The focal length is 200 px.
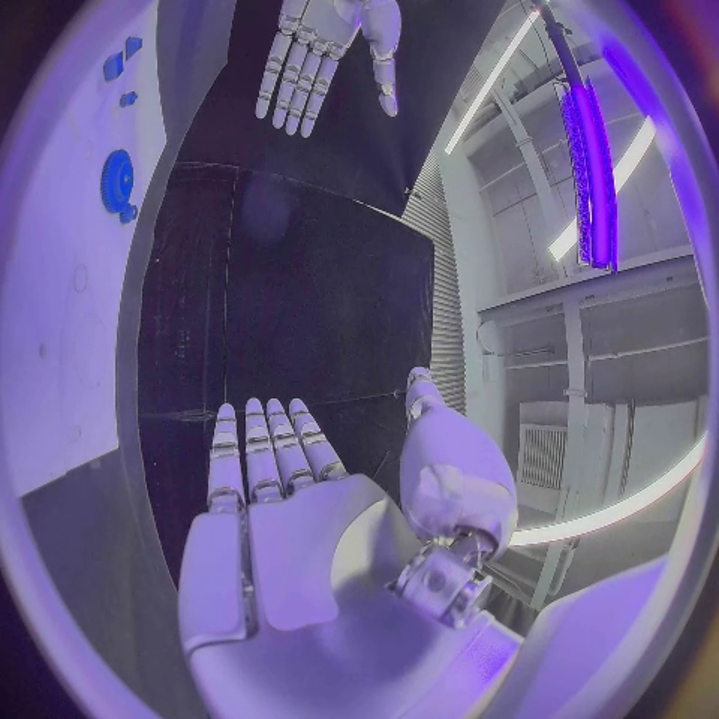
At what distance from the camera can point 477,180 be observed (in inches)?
78.59

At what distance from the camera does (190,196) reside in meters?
0.472

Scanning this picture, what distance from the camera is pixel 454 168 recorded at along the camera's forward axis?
1734mm

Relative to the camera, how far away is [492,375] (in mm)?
1510

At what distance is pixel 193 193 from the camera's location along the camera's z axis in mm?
476

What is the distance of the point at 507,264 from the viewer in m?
1.867

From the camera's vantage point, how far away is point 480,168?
1987 mm
